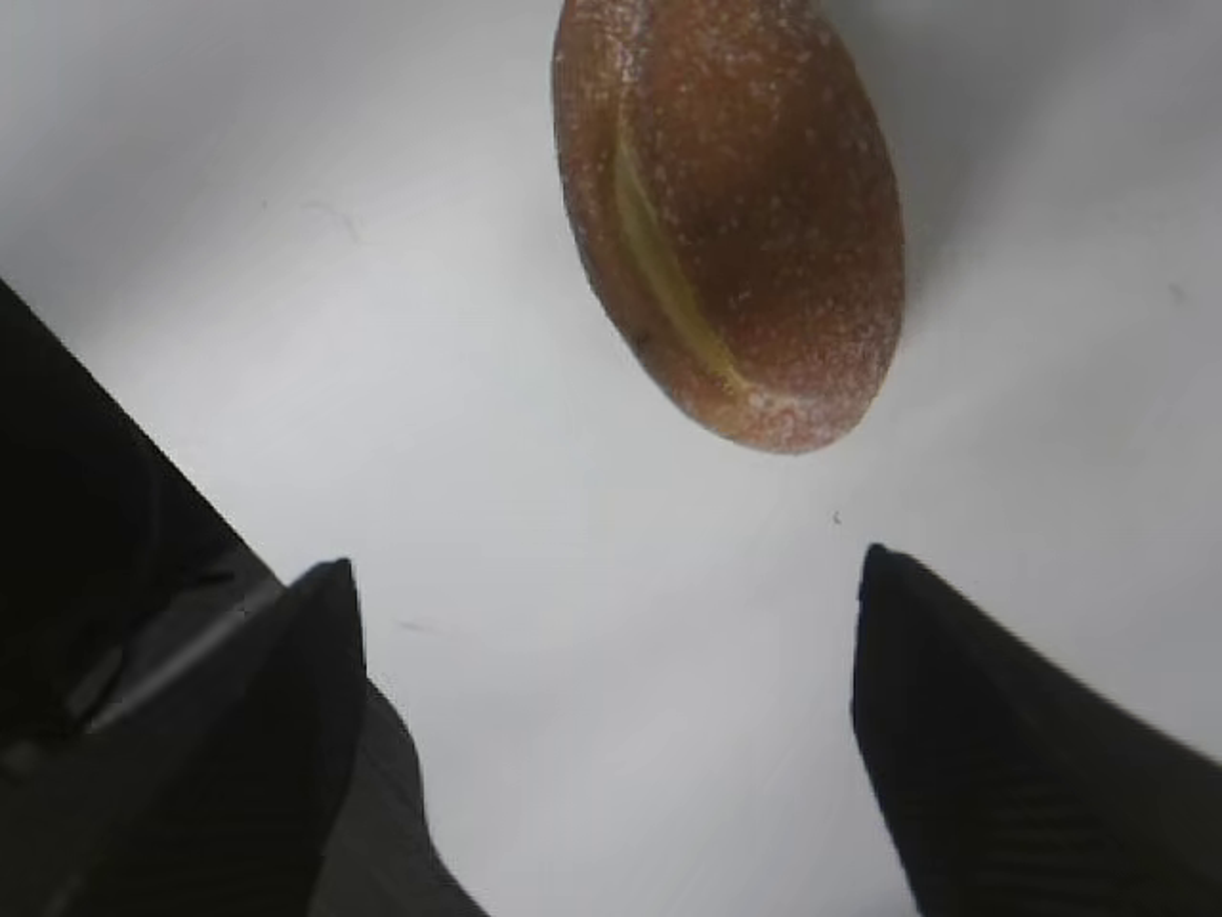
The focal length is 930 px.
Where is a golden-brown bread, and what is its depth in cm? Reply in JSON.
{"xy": [732, 199], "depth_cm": 16.8}
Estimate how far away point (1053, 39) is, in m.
0.210
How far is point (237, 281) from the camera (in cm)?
24.2
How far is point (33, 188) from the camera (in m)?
0.236
